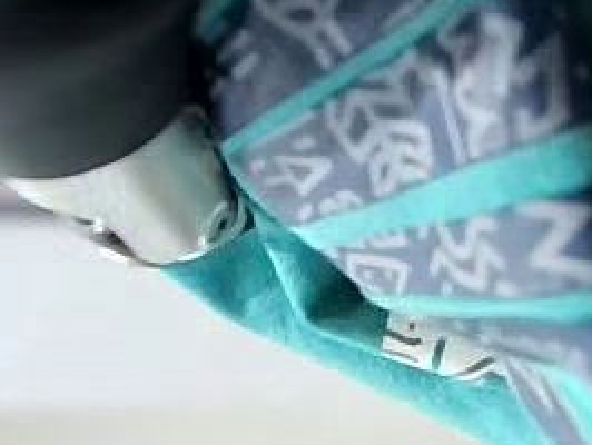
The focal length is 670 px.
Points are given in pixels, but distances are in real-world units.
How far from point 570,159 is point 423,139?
12 millimetres

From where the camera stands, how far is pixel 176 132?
7.4 centimetres

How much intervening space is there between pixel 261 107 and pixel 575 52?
0.029m

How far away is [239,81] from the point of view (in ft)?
0.213

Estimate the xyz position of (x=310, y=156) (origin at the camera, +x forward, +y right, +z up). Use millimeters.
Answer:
(64, 1, 6)

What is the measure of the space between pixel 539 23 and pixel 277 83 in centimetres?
2.5

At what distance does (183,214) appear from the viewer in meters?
0.080

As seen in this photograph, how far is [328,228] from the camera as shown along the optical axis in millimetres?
68

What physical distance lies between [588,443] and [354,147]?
3.4cm

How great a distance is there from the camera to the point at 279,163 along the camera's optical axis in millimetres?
67

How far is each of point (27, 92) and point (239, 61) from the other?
0.019 meters

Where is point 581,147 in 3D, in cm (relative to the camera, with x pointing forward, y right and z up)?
(5.0, 2.2, 0.6)

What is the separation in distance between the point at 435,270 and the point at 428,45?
0.021 metres

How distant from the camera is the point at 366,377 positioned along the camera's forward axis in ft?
0.315

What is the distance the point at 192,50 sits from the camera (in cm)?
6.7

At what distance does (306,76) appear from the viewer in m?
0.060

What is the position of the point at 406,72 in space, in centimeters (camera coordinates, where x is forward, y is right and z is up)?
(5.5, 0.9, 1.3)

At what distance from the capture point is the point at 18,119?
6.7 cm
